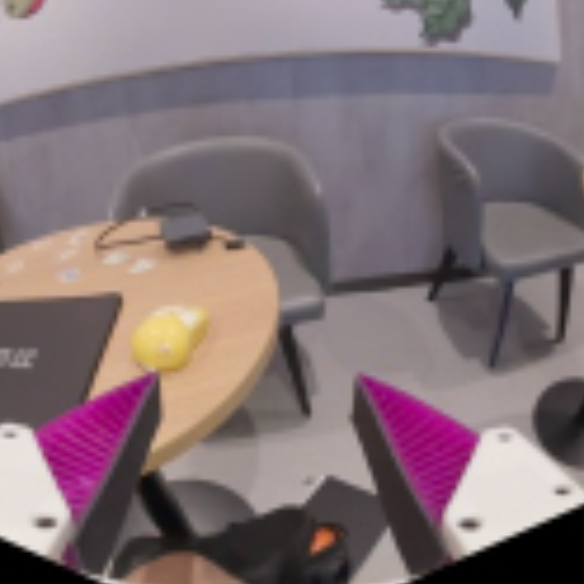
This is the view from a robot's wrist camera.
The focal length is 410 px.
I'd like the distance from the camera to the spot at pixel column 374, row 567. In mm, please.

Roughly 843mm from the viewpoint.

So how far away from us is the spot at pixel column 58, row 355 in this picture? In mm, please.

Approximately 391mm.

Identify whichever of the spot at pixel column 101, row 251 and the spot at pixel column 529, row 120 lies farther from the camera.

Probably the spot at pixel column 529, row 120.

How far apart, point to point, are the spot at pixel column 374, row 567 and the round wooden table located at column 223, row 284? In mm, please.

About 842mm, straight-line.

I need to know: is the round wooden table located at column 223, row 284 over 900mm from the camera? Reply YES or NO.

NO

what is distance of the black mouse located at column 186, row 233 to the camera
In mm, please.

Maybe 583mm.

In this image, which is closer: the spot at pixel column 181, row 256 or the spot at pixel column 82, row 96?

That's the spot at pixel column 181, row 256.

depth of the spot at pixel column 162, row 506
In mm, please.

Roughly 672mm from the viewpoint.

